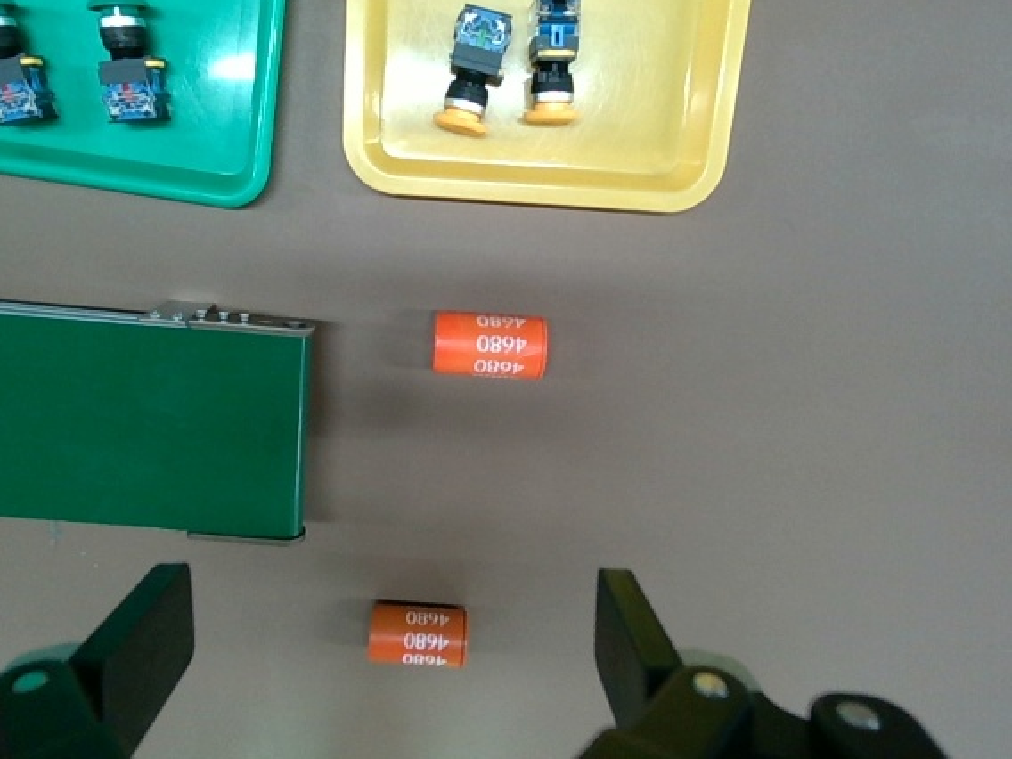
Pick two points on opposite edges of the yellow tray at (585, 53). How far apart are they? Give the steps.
True size ≈ 26.5 cm
Edges: (345, 47), (741, 58)
Apparent size = √((741 − 345)² + (58 − 47)²) = 396 px
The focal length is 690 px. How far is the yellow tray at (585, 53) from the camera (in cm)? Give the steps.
Distance = focal length × true size / apparent size = 690 × 26.5 / 396 = 46.2 cm
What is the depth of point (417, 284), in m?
0.521
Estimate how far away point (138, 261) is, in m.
0.514
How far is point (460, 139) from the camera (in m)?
0.497
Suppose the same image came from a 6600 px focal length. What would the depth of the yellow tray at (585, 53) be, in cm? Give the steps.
Distance = focal length × true size / apparent size = 6600 × 26.5 / 396 = 441.7 cm
